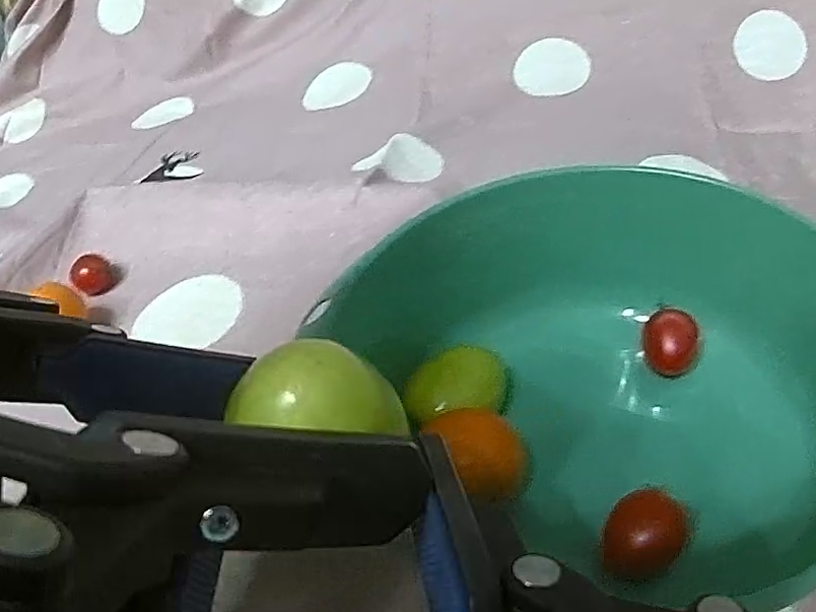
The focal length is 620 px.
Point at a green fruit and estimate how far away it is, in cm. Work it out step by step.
Location: (308, 382)
Opposite edges: (240, 379), (393, 389)
Apparent size = √((393 - 240)² + (389 - 379)²) = 153 px
Real size ≈ 2.7 cm
Depth = focal length · real size / apparent size = 620 · 2.7 / 153 = 10.9 cm
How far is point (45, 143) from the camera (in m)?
0.65
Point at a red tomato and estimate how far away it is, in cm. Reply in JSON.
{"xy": [668, 331], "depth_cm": 24.3}
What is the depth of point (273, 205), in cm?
39.3
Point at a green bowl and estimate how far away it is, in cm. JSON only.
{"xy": [787, 440], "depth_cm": 19.4}
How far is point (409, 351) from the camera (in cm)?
25.6
